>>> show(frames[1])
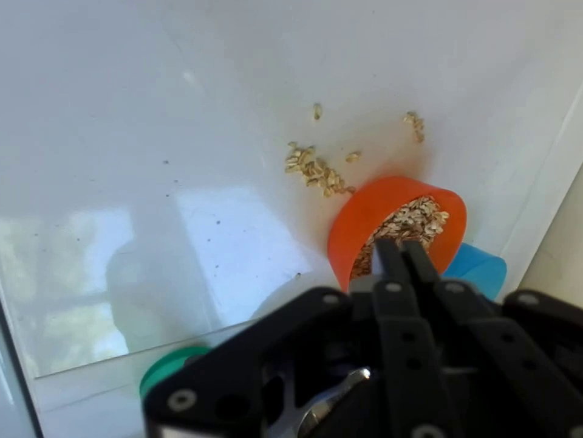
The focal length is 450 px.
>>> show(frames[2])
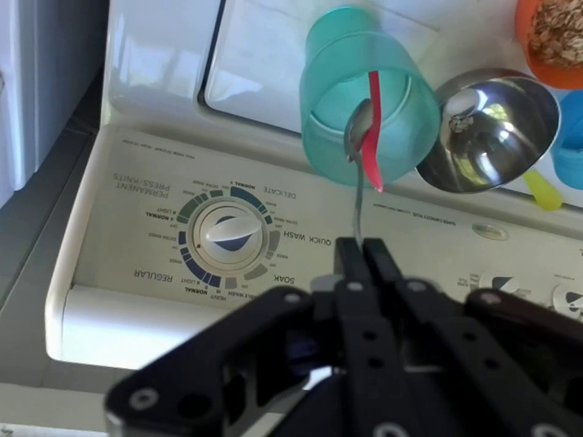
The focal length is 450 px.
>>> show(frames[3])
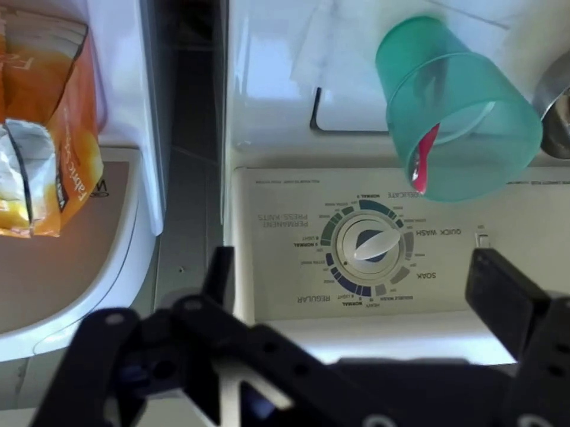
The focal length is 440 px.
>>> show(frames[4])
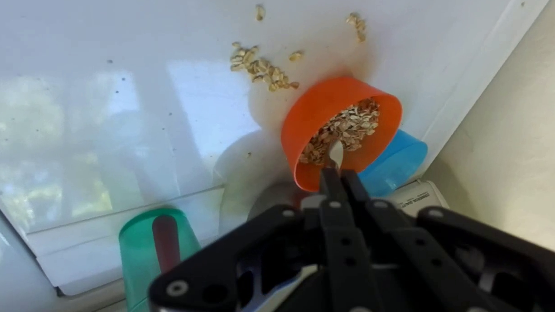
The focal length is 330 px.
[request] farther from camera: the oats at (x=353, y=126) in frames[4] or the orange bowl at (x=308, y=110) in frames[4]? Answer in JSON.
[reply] {"answer": "oats"}
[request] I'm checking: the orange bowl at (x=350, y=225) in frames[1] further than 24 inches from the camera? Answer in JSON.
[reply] {"answer": false}
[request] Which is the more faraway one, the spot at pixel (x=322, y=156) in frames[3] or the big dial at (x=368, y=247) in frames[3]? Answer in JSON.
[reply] {"answer": "spot at pixel (x=322, y=156) in frames[3]"}
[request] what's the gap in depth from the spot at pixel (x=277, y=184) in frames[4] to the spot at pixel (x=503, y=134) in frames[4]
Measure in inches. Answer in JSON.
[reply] {"answer_in": 7.0}
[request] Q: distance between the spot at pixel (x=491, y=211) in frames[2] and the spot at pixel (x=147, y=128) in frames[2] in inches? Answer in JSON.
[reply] {"answer_in": 15.4}
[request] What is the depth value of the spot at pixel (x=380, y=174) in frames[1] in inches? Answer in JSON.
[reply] {"answer_in": 13.5}
